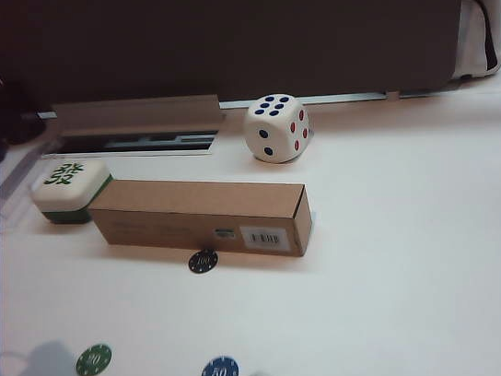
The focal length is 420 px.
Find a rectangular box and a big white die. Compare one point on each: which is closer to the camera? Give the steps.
Rectangular box: pixel (226, 217), depth ≈ 51.3 cm
Big white die: pixel (277, 120), depth ≈ 63.1 cm
Comparison: 51.3 < 63.1
Closer to the camera: rectangular box
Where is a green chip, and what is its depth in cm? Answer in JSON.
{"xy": [95, 359], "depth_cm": 46.7}
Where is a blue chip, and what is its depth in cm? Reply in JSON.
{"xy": [220, 375], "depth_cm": 42.8}
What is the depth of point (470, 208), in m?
0.542
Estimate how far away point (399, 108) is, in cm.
74.6
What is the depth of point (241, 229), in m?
0.520
